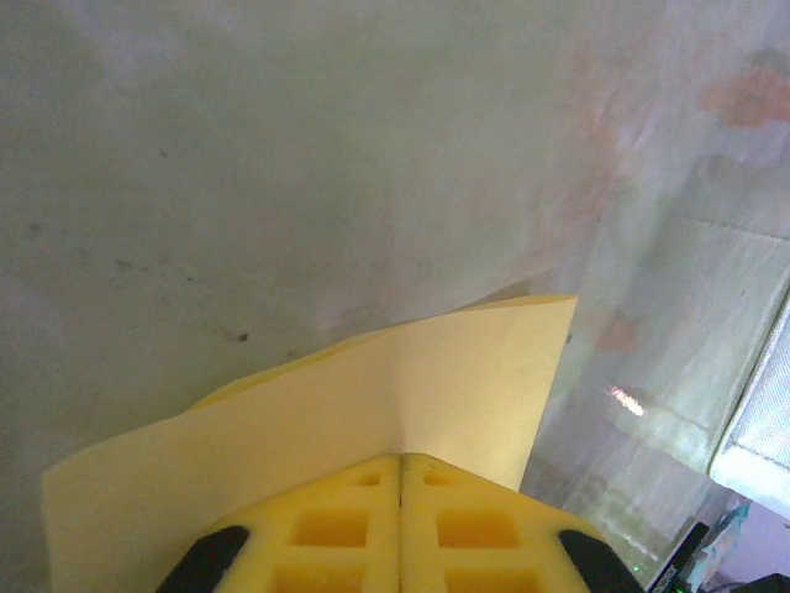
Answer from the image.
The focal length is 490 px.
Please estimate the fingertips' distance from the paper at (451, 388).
1.5 centimetres
